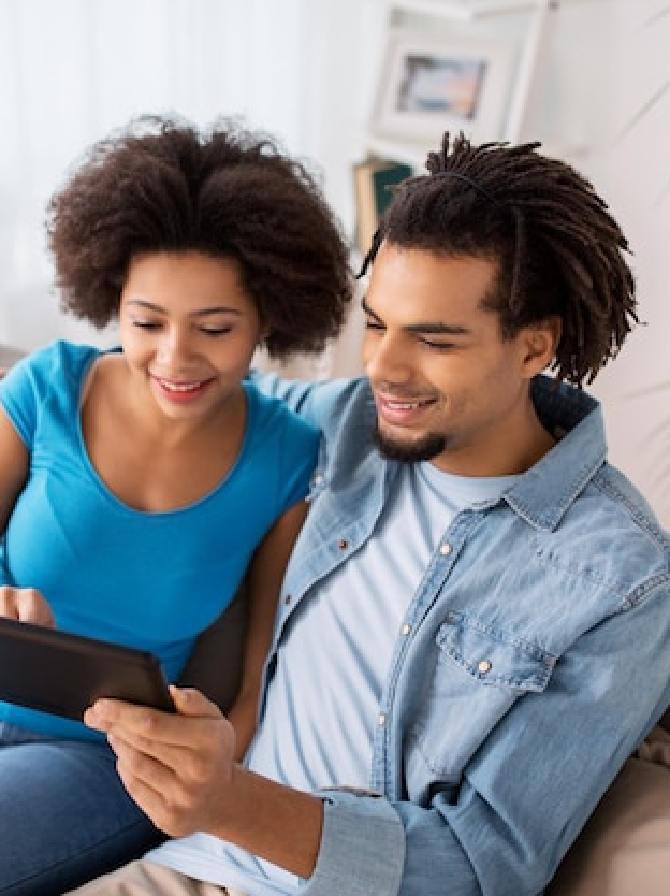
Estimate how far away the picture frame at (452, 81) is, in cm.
267.4
